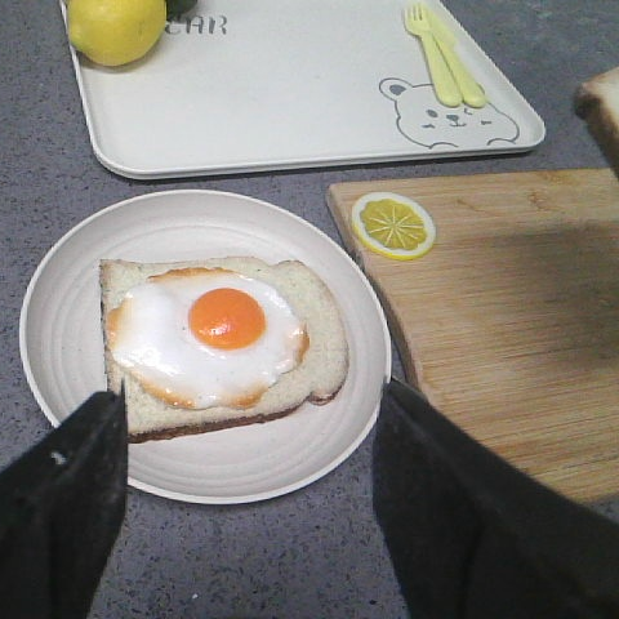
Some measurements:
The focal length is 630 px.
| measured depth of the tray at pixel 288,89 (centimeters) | 52.6 |
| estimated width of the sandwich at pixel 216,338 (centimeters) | 13.2 |
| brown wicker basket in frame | No. |
